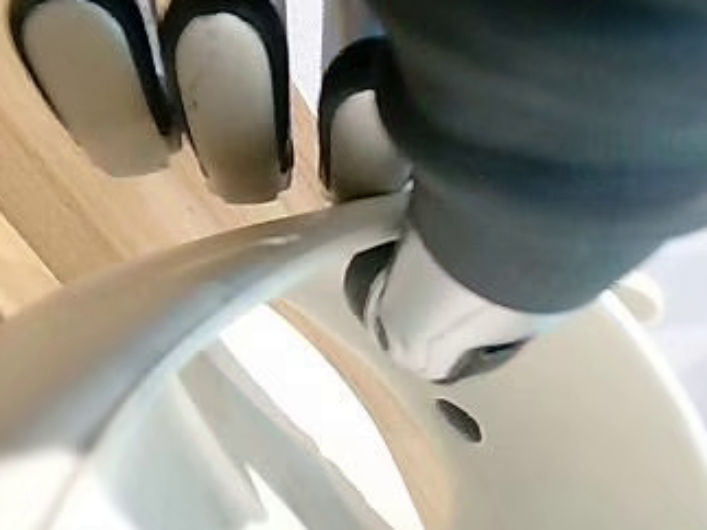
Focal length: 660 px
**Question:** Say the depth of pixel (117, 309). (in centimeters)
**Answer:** 10.4 centimeters

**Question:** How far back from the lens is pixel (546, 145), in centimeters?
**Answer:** 5.7 centimeters

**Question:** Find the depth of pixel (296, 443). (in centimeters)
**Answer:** 16.2 centimeters

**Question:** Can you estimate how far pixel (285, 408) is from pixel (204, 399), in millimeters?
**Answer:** 21 millimeters

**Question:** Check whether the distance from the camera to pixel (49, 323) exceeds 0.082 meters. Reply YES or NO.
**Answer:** YES

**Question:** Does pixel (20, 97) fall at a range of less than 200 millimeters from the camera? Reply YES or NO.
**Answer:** YES

